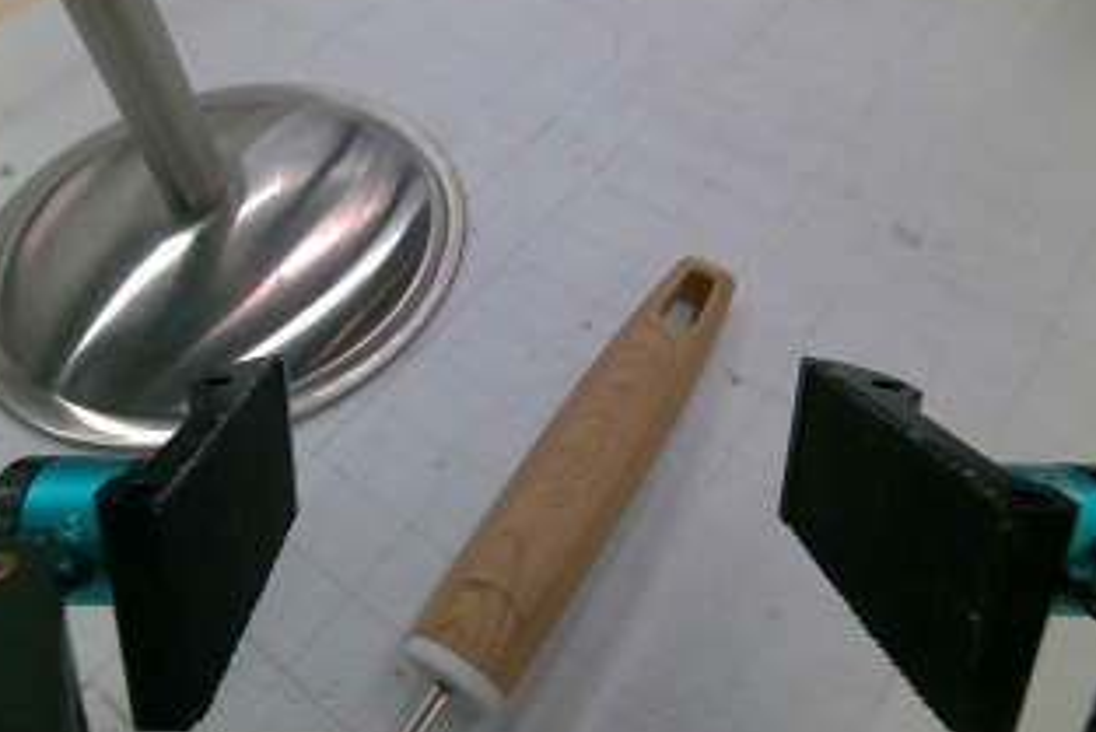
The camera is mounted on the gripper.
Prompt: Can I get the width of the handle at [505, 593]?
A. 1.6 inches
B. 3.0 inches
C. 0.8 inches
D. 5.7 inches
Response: C.

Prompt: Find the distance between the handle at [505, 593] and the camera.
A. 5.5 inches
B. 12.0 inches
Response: A.

